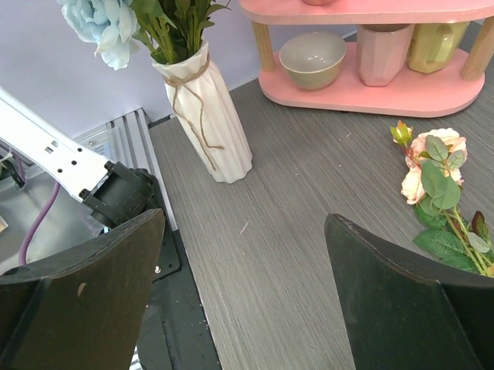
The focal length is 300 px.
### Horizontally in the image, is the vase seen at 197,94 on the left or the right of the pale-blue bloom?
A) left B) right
B

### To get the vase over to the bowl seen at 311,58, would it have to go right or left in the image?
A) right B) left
A

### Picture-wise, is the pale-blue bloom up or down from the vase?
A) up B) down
A

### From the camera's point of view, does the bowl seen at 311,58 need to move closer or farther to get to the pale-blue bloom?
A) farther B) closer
B

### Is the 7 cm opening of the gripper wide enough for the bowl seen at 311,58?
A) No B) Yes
A

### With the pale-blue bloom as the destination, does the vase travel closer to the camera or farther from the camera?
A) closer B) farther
A

